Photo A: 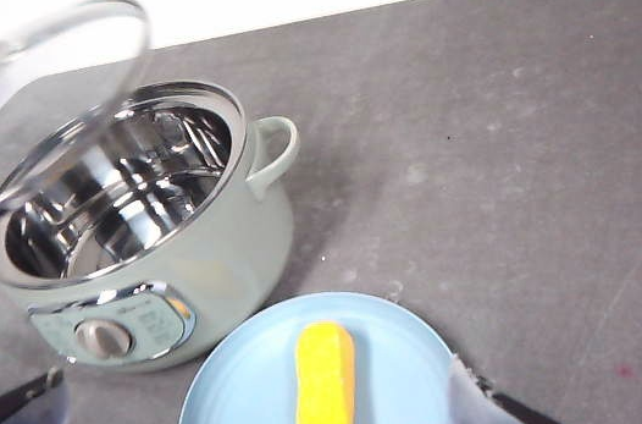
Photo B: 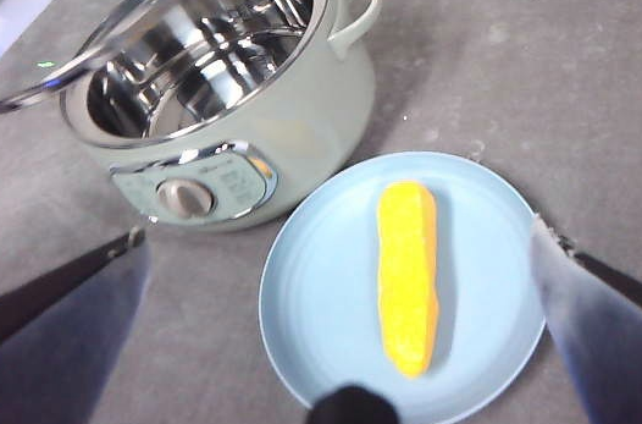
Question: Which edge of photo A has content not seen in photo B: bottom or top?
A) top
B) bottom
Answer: A

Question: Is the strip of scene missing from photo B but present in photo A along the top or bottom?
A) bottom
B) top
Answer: B

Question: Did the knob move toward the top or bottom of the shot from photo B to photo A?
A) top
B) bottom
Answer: B

